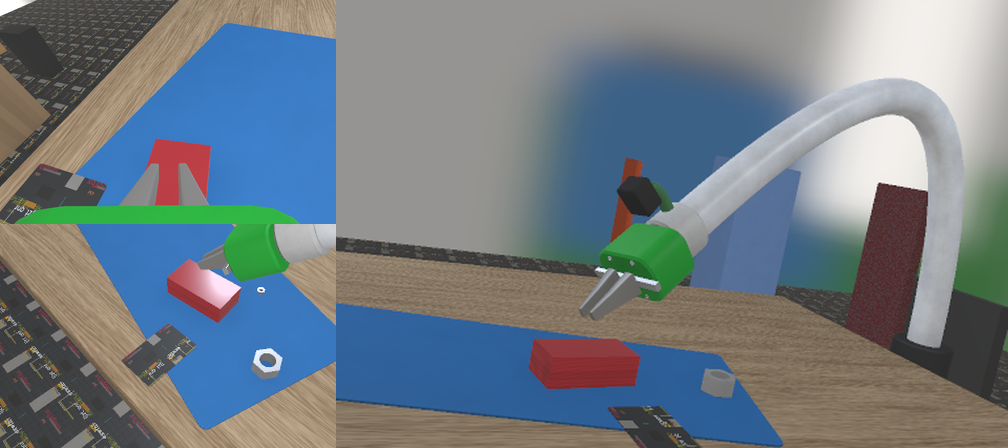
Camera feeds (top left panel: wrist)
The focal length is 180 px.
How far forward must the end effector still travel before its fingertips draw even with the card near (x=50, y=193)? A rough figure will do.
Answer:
5 cm
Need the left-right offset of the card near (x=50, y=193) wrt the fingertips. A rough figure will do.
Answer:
left by 11 cm
